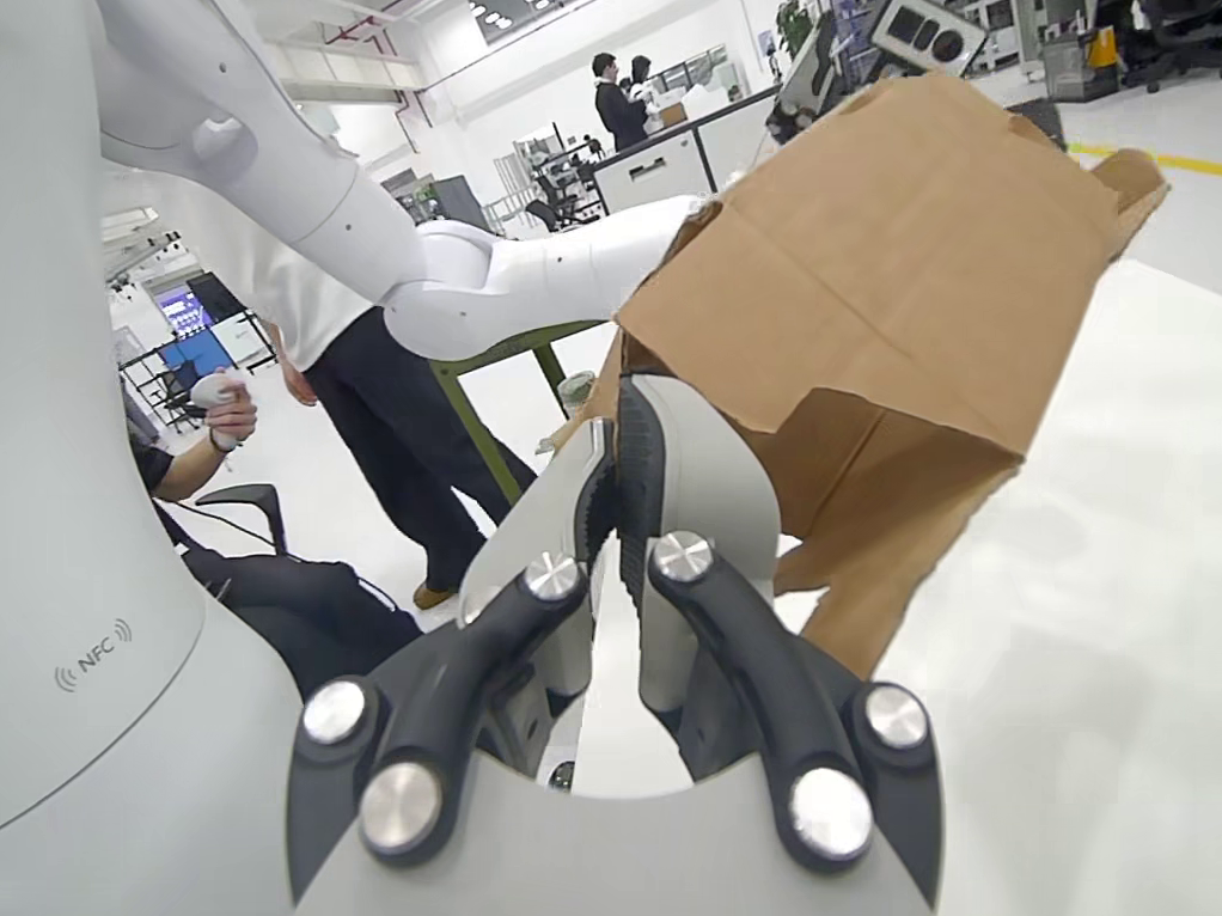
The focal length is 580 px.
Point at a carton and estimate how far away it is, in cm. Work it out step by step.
Location: (879, 306)
Edge pixels: (712, 203), (1032, 437)
Span in pixels = sqrt((1032 - 712)^2 + (437 - 203)^2) = 396 px
Real span: about 9.0 cm
Depth = focal length * real span / span in pixels = 580 * 9.0 / 396 = 13.2 cm
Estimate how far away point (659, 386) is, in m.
0.11
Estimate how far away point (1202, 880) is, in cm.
20.0
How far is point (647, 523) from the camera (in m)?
0.10
